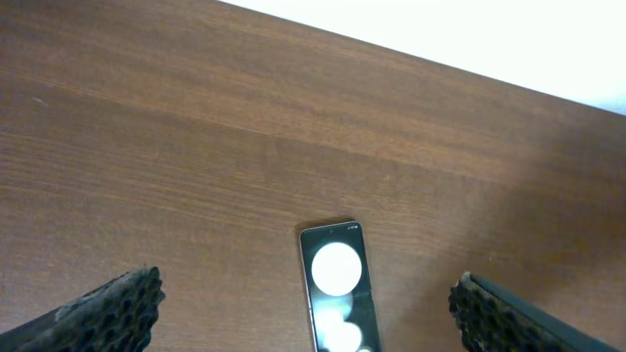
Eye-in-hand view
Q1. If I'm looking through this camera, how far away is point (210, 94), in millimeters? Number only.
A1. 356

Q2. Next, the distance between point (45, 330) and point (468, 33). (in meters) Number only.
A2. 0.430

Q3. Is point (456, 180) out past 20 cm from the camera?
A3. Yes

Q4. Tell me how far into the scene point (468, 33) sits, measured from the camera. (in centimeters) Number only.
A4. 36.6

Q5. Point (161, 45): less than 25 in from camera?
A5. Yes

